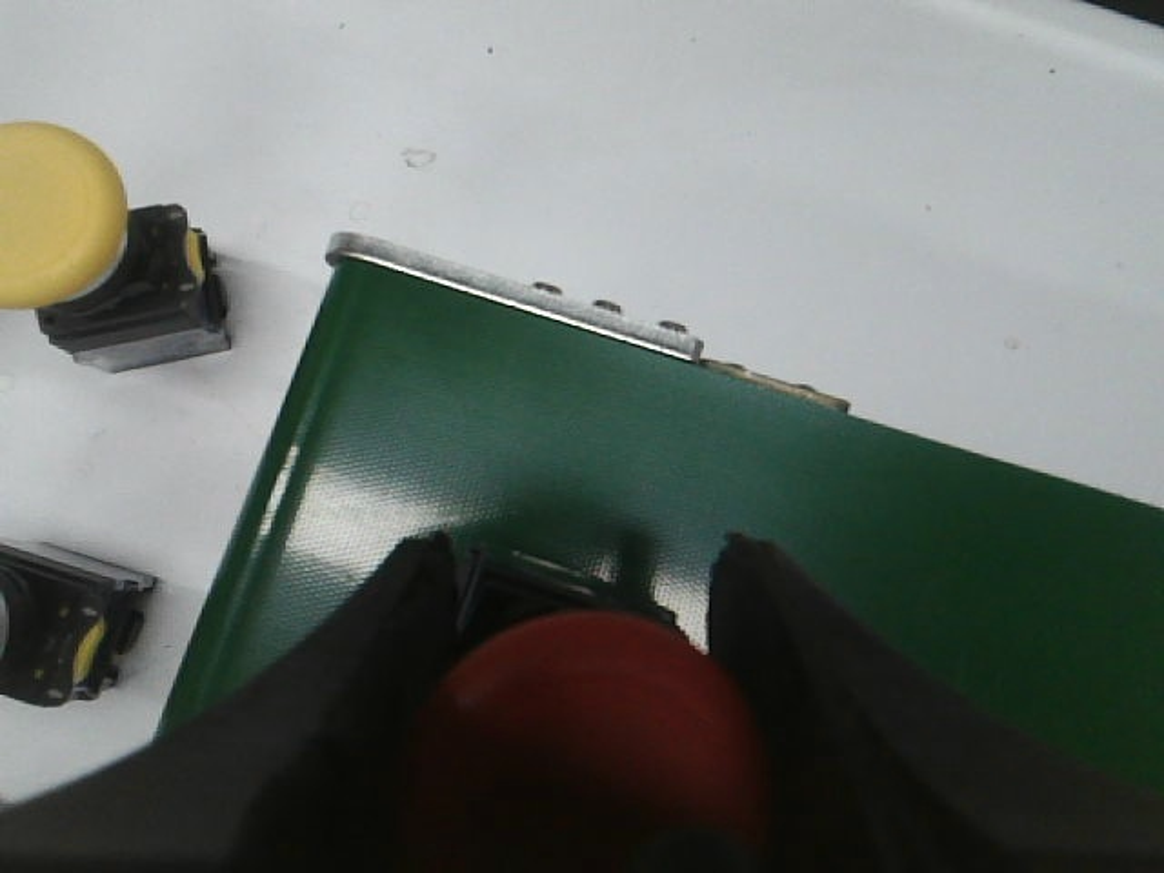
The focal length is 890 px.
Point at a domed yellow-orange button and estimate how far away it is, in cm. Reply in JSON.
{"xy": [62, 191], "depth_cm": 17.6}
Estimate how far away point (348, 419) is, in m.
0.178
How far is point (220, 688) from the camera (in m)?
0.167
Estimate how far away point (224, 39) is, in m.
0.265
